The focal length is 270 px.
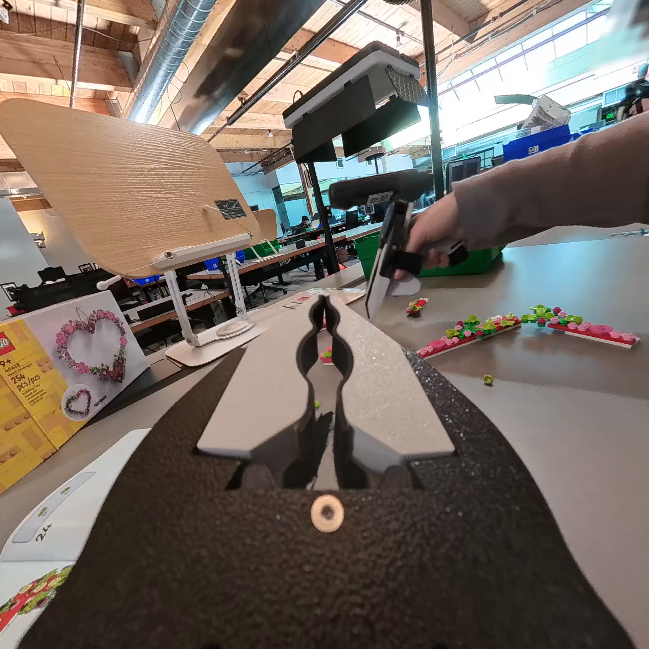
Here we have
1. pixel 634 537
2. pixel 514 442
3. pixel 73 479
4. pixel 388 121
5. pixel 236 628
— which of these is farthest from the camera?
pixel 388 121

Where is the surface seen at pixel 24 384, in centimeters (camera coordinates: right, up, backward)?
(-30.7, -6.2, -27.9)

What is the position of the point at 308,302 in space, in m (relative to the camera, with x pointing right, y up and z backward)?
(-0.007, 0.010, -0.124)

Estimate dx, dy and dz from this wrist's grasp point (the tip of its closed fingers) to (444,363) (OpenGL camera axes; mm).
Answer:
(124, -56, -130)

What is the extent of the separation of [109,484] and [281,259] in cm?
182.5

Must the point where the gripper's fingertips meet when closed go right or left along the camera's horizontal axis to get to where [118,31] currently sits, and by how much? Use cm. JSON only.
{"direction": "left", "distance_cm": 236.1}

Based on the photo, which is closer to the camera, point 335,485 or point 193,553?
point 193,553

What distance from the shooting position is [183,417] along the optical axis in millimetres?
71

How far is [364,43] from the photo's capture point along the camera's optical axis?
4.449m

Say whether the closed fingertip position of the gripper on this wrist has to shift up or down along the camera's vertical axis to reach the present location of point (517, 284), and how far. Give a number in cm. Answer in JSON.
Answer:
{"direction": "up", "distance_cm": 4.8}

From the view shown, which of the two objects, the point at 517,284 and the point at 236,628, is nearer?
the point at 236,628

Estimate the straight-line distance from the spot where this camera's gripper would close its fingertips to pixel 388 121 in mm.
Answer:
766

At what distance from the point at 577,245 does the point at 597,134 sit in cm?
39.3

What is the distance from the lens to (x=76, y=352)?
343mm

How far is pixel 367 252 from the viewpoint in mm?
647

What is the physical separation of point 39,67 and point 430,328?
5026mm

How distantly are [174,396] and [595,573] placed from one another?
38.9cm

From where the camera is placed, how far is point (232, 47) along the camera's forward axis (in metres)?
2.802

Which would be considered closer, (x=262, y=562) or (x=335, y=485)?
(x=262, y=562)

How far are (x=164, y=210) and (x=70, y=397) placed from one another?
28.8cm

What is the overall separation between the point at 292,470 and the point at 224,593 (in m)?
0.174

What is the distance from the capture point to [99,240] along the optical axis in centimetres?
33.8

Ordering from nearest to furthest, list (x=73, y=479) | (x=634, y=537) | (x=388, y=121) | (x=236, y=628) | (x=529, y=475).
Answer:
(x=236, y=628), (x=529, y=475), (x=634, y=537), (x=73, y=479), (x=388, y=121)

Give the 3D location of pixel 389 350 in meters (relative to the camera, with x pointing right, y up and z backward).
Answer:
(0.023, -0.009, -0.095)

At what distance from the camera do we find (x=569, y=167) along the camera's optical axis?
0.254m

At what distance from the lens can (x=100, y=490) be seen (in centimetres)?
21.3

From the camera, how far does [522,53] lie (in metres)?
4.873
